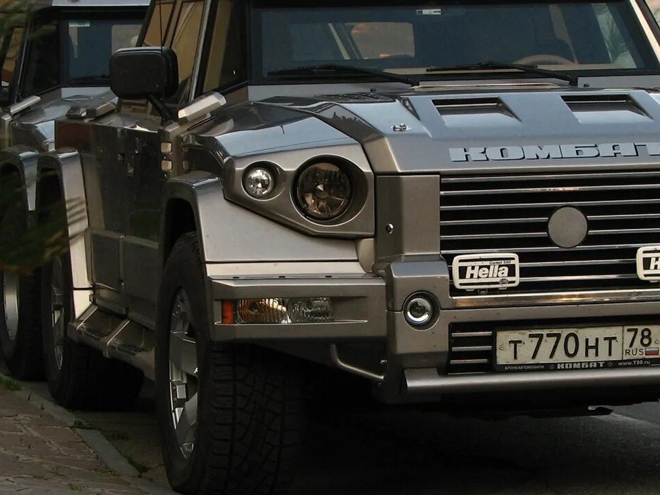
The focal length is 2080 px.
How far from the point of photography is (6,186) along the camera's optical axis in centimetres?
467

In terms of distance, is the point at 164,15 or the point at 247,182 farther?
the point at 164,15

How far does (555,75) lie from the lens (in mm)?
8429

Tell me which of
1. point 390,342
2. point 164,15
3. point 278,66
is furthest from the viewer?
point 164,15

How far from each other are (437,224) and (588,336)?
0.68 metres

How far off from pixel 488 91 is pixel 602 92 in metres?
0.44

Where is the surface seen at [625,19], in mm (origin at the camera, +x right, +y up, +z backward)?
(1254, 965, -8817)

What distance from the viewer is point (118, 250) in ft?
31.0

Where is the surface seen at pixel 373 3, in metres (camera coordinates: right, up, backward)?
(0.18, 1.00, -8.57)

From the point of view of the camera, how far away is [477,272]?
23.7 feet

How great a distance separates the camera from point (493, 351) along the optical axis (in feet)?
23.8

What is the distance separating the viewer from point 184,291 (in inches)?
303

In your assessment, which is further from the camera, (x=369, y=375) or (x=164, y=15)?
(x=164, y=15)

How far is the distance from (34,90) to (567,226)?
5984mm

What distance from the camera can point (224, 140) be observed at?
7.54 metres

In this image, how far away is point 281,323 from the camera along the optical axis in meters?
7.15

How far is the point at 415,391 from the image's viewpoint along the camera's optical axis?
7153 millimetres

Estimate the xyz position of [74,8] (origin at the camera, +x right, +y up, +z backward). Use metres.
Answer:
(-1.53, 1.43, -12.54)

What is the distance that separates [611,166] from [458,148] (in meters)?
0.55

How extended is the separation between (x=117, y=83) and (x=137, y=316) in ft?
3.61

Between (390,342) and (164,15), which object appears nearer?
(390,342)

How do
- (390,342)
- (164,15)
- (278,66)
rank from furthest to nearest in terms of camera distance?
(164,15), (278,66), (390,342)

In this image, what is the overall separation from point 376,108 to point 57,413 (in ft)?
11.0
